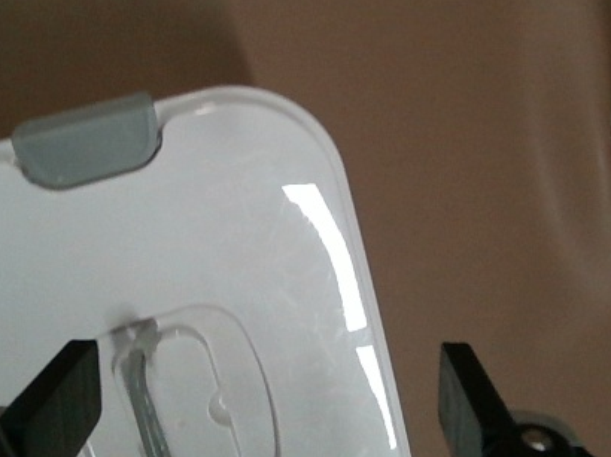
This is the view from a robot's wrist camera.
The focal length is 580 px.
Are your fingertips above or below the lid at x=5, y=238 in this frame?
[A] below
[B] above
[A] below
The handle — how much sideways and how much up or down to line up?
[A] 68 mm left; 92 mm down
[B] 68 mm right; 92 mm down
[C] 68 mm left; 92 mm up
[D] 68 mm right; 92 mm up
[A] 68 mm left; 92 mm down
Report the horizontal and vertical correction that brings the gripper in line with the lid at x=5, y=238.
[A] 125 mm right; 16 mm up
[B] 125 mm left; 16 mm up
[B] 125 mm left; 16 mm up
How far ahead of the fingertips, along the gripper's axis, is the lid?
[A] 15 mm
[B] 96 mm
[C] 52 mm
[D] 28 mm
[B] 96 mm
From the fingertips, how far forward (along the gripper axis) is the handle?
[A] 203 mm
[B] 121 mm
[B] 121 mm
